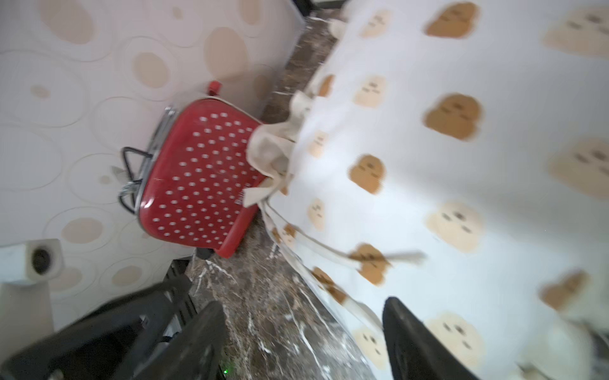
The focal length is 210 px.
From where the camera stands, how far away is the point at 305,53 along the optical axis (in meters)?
0.478

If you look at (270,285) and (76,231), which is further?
(76,231)

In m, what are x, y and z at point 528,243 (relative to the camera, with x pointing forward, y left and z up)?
(0.144, -0.154, -0.035)

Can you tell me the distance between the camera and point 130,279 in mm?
539

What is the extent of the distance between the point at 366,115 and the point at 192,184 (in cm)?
28.1

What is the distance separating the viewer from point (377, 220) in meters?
0.206

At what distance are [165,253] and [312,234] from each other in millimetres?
500

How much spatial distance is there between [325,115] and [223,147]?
0.597 ft

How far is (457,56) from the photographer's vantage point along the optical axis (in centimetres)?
17.4

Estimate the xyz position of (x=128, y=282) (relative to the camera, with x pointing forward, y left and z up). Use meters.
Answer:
(0.537, 0.439, -0.221)

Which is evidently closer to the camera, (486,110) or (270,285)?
(486,110)

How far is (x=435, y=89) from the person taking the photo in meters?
0.179

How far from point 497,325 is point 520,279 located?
34 millimetres

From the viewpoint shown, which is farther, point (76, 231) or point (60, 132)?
point (76, 231)

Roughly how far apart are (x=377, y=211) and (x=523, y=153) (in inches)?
4.31

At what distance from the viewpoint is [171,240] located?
364 millimetres

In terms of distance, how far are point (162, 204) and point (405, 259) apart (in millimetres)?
343

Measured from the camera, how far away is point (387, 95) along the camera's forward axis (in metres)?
0.205

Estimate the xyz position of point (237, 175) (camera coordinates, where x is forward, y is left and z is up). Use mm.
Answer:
(383, 117, 23)

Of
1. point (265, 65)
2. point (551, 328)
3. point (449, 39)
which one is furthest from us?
point (265, 65)

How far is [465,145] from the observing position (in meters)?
0.166

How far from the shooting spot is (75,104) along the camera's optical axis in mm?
357

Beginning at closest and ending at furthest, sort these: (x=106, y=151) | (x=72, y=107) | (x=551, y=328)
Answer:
(x=551, y=328) → (x=72, y=107) → (x=106, y=151)
